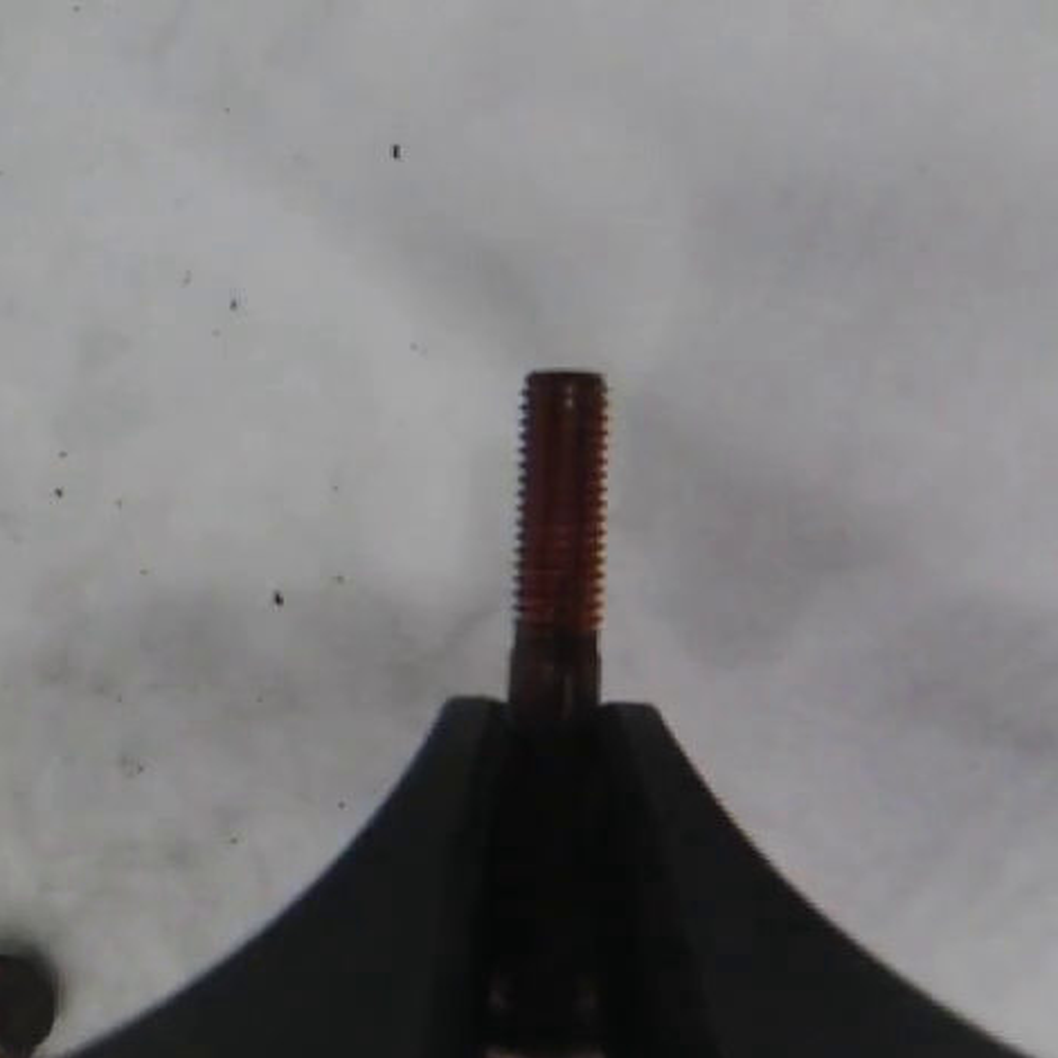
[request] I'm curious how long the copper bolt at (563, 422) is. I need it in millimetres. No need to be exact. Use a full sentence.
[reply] The maximum extent of the copper bolt at (563, 422) is roughly 34 millimetres.
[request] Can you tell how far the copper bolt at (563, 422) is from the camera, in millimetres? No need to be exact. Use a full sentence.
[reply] Seen from the camera, the copper bolt at (563, 422) lies at a depth of 109 millimetres.
